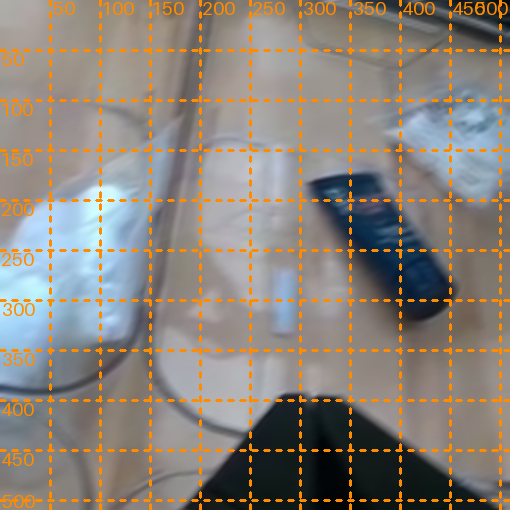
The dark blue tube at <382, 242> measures 3.5 centimeters across.
